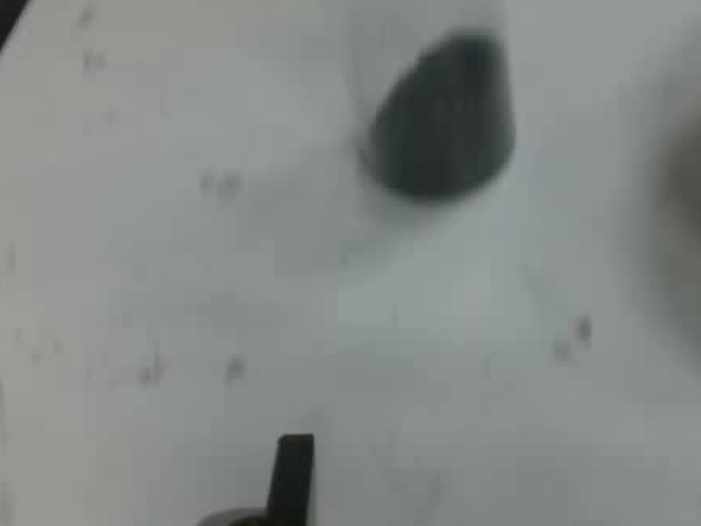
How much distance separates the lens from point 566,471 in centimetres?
32.2

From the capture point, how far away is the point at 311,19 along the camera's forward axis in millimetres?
487

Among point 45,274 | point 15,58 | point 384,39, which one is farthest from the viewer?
point 15,58

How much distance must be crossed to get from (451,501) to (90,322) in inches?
6.79

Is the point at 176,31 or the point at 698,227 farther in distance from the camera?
the point at 176,31

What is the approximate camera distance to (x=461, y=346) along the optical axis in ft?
1.18

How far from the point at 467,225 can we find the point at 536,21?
0.12 m

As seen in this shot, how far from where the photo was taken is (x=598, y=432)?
1.074ft

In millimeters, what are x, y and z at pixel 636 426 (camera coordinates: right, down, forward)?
(97, 56, 326)

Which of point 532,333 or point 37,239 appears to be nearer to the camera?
point 532,333

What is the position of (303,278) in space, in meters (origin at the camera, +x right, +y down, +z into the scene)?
(-0.019, 0.006, 0.393)

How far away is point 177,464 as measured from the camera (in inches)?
13.99

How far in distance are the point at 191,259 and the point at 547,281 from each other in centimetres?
15.0

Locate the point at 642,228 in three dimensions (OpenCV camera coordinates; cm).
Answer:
(11.3, -1.3, 37.2)

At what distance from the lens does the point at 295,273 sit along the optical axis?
396 mm

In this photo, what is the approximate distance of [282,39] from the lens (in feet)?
1.58

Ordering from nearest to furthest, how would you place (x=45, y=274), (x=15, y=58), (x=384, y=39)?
(x=384, y=39) < (x=45, y=274) < (x=15, y=58)

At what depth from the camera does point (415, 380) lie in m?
0.35

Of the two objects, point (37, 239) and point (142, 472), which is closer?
point (142, 472)

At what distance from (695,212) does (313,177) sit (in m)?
0.16

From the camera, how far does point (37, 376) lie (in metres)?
0.39

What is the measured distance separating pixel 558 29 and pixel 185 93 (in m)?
0.18

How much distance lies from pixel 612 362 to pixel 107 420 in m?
0.19
